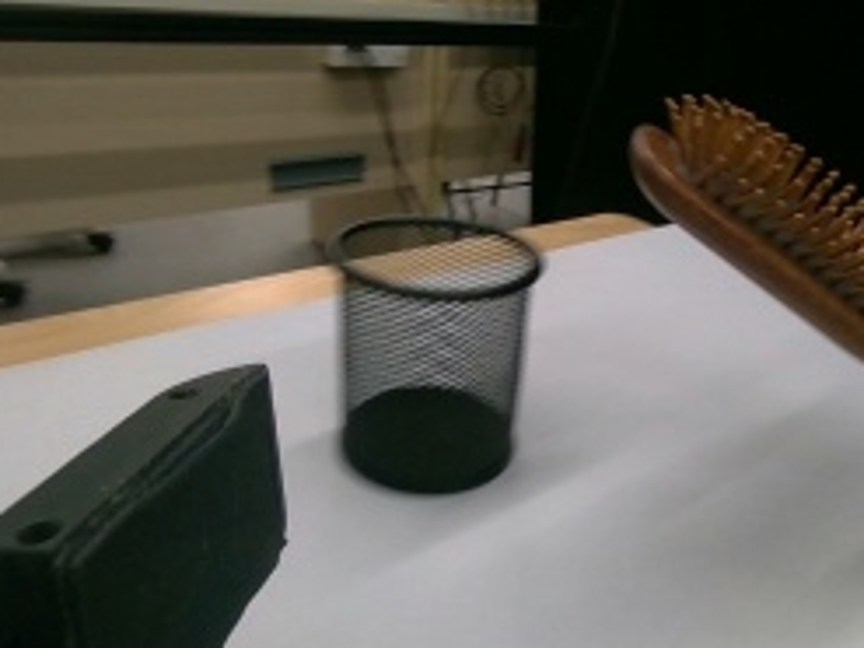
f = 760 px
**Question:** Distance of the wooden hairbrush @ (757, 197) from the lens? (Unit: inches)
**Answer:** 9.8 inches

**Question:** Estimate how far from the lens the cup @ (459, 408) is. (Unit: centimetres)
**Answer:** 31.0 centimetres

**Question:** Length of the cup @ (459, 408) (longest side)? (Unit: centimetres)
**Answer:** 12.4 centimetres

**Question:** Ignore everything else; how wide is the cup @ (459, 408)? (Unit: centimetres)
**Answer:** 7.3 centimetres

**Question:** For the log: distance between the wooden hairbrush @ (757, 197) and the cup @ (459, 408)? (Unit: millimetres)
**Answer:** 142 millimetres

